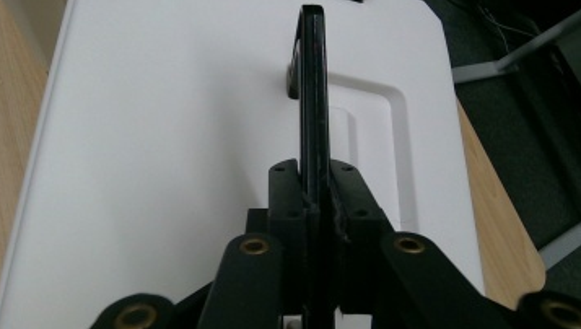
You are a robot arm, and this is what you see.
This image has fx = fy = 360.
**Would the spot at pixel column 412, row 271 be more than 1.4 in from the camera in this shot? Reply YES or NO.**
YES

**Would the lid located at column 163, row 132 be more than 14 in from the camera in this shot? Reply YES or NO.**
NO

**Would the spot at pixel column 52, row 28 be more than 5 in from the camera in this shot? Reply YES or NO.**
YES

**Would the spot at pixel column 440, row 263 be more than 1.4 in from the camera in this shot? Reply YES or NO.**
YES

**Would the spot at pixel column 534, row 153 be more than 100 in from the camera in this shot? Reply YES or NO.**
NO

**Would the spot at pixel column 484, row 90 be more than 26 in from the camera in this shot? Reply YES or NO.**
YES

